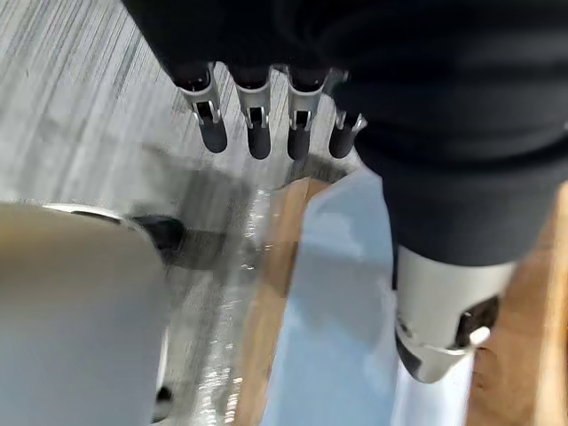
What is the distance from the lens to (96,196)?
47.8cm

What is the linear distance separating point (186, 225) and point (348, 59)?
501mm

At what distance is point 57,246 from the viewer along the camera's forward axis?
0.15 meters

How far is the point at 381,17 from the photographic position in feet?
0.16

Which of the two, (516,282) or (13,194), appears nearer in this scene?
(516,282)

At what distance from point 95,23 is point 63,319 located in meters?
0.60

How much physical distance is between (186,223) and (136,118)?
21.8cm

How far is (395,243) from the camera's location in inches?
3.43

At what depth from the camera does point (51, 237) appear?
156 millimetres

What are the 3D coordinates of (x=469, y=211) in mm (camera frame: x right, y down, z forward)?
(41, -2, 62)

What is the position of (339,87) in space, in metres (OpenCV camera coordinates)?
(0.012, -0.035, 0.070)

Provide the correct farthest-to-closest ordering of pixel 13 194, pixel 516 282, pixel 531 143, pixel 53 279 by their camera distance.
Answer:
pixel 13 194 → pixel 516 282 → pixel 53 279 → pixel 531 143

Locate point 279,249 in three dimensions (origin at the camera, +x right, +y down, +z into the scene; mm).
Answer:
(-25, 57, 510)

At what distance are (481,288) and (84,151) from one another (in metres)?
0.60

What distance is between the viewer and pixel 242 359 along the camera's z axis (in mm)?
523

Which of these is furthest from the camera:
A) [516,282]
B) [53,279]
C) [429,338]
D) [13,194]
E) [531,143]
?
[13,194]

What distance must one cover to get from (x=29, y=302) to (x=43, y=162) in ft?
1.50

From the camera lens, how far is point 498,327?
7.59 inches

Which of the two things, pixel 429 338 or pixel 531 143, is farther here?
pixel 429 338

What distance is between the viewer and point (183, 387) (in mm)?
487

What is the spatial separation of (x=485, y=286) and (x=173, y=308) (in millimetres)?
516

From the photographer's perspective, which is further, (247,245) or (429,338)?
(247,245)

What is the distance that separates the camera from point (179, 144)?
1.703ft
